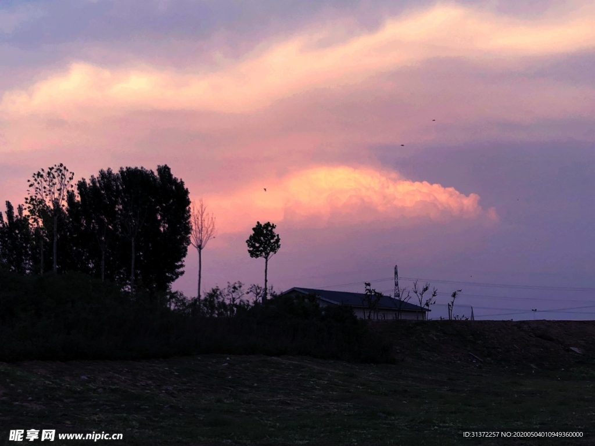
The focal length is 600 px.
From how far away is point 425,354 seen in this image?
1224 inches

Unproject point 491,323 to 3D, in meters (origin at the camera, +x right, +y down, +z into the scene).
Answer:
(12.09, 6.25, 37.19)

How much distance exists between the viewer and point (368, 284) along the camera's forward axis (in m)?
44.2

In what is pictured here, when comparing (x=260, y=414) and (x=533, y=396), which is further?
(x=533, y=396)

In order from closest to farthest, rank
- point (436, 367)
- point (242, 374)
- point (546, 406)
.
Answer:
point (546, 406), point (242, 374), point (436, 367)

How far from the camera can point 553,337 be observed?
35812 mm

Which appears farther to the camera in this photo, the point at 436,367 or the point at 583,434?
the point at 436,367

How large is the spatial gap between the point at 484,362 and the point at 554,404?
54.1 ft

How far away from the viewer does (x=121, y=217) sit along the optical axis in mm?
49938

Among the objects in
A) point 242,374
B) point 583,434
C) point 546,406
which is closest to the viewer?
point 583,434

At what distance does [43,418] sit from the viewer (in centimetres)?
973

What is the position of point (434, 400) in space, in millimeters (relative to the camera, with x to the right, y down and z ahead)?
(3554, 4610, 15484)

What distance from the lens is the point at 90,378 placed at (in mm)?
13969

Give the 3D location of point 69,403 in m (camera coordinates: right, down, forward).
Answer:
(-4.32, 3.42, 11.30)

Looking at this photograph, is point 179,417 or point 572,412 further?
point 572,412

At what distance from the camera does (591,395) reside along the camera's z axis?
708 inches

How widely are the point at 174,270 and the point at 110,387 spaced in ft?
129

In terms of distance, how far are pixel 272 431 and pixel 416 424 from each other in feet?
9.53

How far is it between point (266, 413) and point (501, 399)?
24.3 feet

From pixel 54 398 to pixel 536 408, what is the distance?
10.7m

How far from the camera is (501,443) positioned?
357 inches

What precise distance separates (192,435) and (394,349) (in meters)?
22.7

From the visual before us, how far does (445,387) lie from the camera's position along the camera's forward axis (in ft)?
63.1
